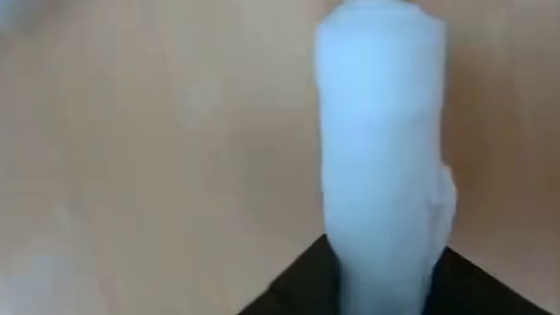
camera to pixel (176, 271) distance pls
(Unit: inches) About 6.2 inches.
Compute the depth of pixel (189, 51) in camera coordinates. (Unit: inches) About 5.6 inches.
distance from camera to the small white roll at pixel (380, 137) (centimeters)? About 7.4 centimeters.
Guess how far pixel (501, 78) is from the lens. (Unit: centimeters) About 11.5 centimeters.
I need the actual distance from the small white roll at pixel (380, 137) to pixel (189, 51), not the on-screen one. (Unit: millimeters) About 89 millimeters.
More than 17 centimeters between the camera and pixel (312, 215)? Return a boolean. False
